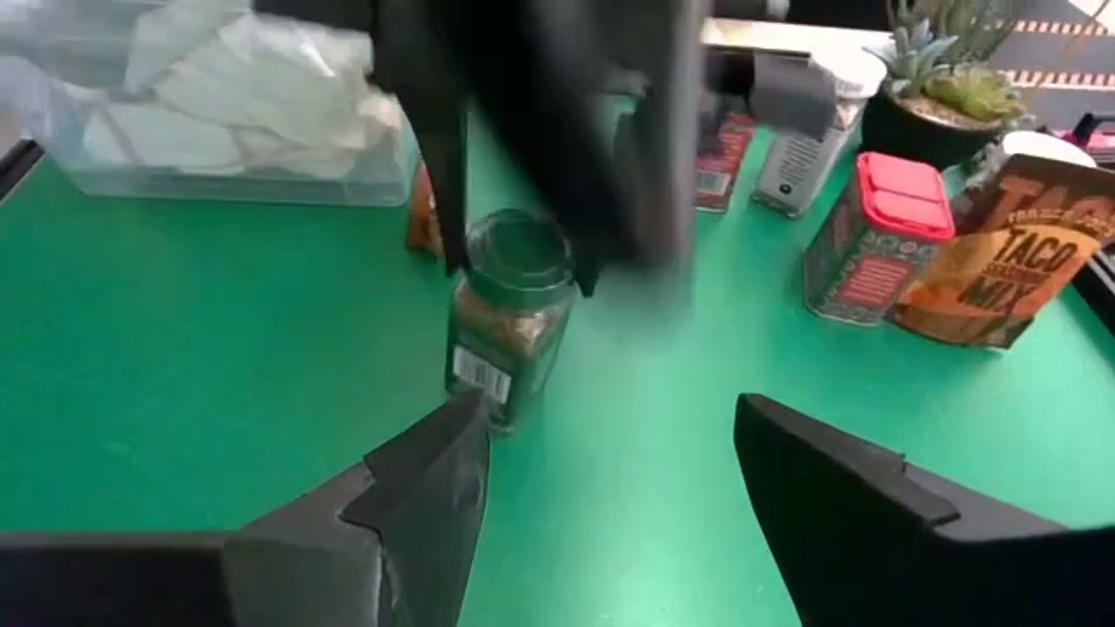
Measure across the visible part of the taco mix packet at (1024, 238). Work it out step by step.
Actual size: about 12.0 cm
Endpoints: (962, 344), (1069, 162)
Apparent size = sqrt((1069 - 962)^2 + (344 - 162)^2) = 211 px
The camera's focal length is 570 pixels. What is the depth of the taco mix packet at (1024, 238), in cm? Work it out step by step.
Distance from the camera = focal length * actual size / apparent size = 570 * 12.0 / 211 = 32.4 cm
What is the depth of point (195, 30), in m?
0.289
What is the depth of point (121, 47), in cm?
29.5
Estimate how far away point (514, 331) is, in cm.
23.1
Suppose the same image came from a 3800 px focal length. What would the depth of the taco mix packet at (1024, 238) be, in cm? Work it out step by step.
Distance from the camera = focal length * actual size / apparent size = 3800 * 12.0 / 211 = 216.1 cm
